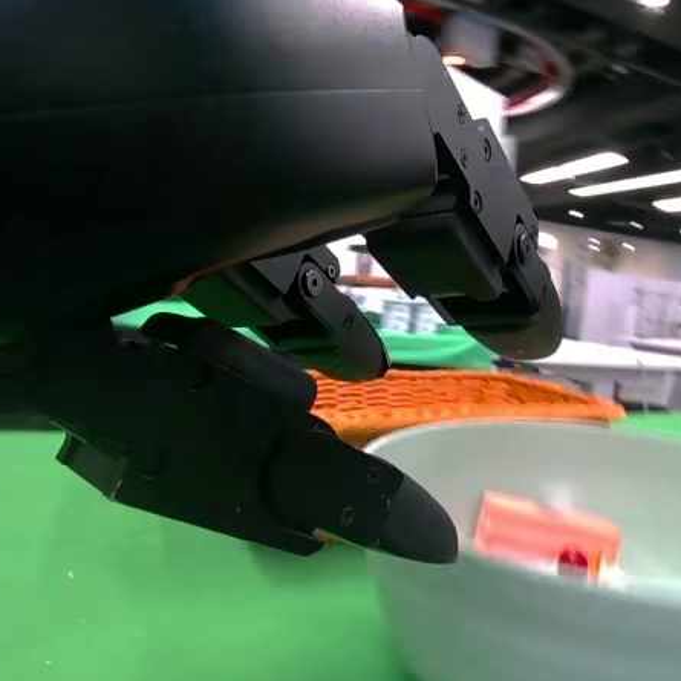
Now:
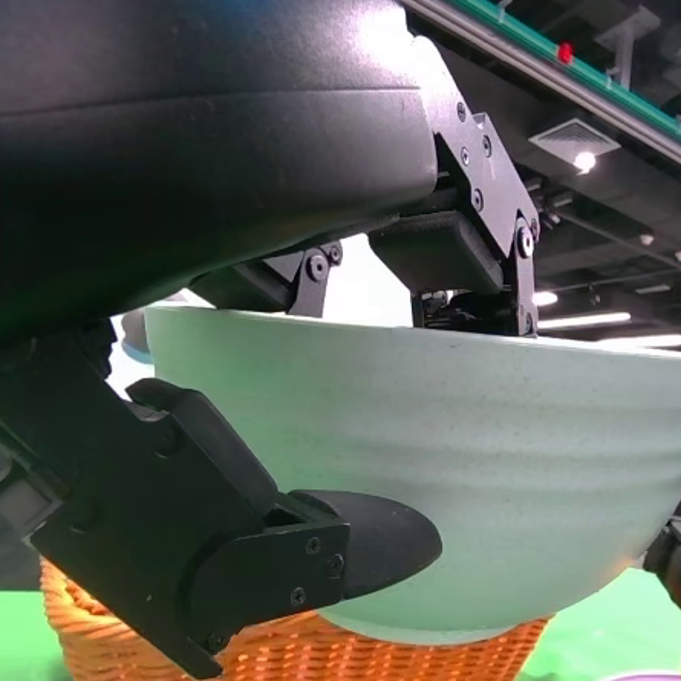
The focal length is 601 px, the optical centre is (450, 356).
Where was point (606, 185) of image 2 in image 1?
[677, 25]
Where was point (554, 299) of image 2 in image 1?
[622, 160]
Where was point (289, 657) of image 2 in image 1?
hidden
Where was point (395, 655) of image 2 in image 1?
hidden
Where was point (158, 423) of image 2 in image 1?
on the gripper
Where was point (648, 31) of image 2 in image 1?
out of view
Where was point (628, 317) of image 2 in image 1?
out of view
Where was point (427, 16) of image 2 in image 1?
out of view
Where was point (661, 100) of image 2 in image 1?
out of view
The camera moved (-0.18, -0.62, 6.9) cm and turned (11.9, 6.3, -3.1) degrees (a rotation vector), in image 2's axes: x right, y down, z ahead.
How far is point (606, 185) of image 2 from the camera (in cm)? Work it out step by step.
In image 1: (677, 25)
Lens distortion: small
With the camera's turn undone = (677, 25) rotated by (-11.9, -6.3, 3.1) degrees = (601, 190)
Parallax in x = 601 - 606 = -5 px, too small to triangulate
Estimated depth ~ 481.4 cm
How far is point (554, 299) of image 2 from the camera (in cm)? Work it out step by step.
In image 1: (622, 160)
Lens distortion: small
With the camera's turn undone = (622, 160) rotated by (-11.9, -6.3, 3.1) degrees = (553, 301)
Parallax in y = 301 - 299 = 2 px, too small to triangulate
Estimated depth ~ 657.8 cm
